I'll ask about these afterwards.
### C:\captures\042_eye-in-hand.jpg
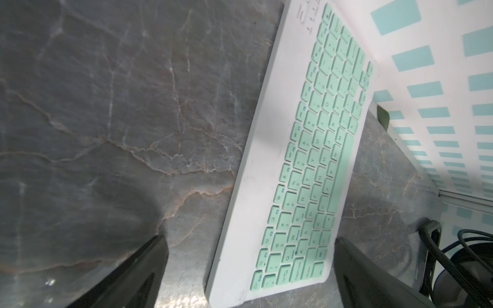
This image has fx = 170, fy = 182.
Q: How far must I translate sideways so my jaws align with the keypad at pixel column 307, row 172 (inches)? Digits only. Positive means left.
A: -2.2
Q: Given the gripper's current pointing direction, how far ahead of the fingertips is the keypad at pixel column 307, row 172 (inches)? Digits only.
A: 2.9
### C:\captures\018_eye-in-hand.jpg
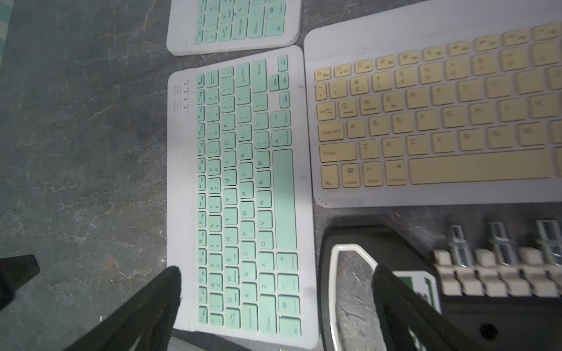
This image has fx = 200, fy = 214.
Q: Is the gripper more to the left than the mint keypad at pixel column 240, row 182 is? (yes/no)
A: no
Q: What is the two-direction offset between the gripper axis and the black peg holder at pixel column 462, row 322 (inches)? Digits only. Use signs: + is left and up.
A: [-5.0, -2.3]
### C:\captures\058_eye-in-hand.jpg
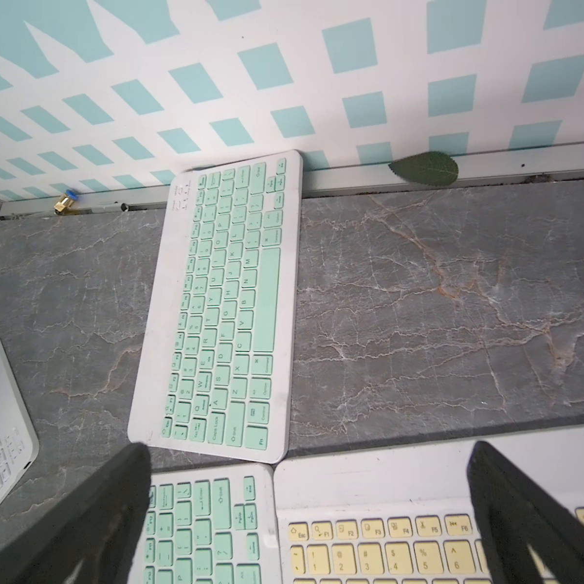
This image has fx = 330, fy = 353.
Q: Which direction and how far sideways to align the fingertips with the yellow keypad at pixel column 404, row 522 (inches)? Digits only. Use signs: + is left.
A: -2.3
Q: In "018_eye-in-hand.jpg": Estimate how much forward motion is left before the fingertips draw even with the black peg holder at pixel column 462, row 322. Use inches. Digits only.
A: 0.6
